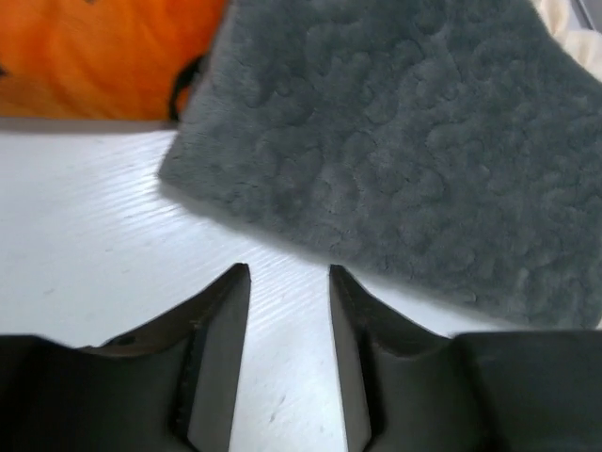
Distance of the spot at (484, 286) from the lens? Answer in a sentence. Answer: In camera coordinates, the spot at (484, 286) has a depth of 25.2cm.
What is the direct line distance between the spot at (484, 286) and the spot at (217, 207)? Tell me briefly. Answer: Straight-line distance, the spot at (484, 286) to the spot at (217, 207): 18.8cm.
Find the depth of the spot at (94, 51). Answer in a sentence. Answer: Along the camera's viewing axis, the spot at (94, 51) is 18.5cm out.
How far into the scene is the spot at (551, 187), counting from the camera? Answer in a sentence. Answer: The distance between the lens and the spot at (551, 187) is 27.2cm.
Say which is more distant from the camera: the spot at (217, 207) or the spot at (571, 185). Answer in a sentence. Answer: From the camera's viewpoint, the farther of the spot at (217, 207) and the spot at (571, 185) is the spot at (571, 185).
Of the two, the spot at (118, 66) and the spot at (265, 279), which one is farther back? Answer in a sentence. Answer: Given the spot at (118, 66) and the spot at (265, 279), the farther one from the lens is the spot at (265, 279).
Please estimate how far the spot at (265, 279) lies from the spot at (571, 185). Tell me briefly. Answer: Straight-line distance, the spot at (265, 279) to the spot at (571, 185): 24.0cm.
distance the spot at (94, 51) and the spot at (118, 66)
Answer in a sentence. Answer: The spot at (94, 51) and the spot at (118, 66) sit about 1.2cm from each other.
